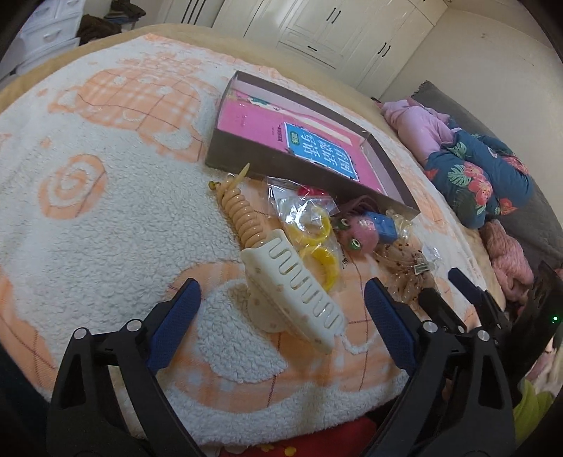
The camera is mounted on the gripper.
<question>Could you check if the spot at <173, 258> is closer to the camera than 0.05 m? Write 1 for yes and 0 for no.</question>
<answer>0</answer>
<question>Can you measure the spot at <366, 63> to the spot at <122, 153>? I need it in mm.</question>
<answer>3002</answer>
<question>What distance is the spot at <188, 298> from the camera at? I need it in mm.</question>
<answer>96</answer>
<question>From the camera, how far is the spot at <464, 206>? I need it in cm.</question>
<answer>57.7</answer>
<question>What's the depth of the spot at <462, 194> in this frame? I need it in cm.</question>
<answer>57.3</answer>
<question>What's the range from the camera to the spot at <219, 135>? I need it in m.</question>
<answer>0.162</answer>
